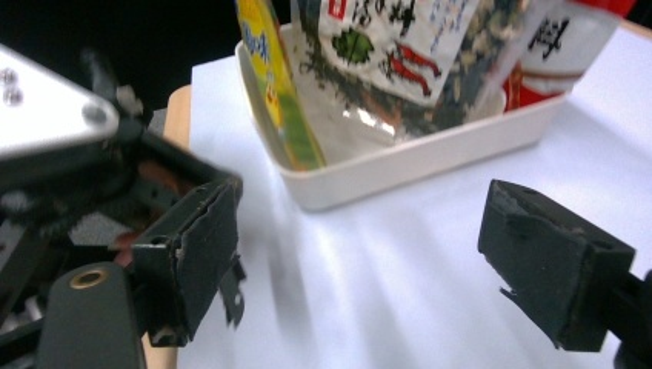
Operator: Distance of the shallow white tray at (431, 154) from the lens? A rough figure will do.
Robot: That's 9 inches.
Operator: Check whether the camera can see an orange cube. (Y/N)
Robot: N
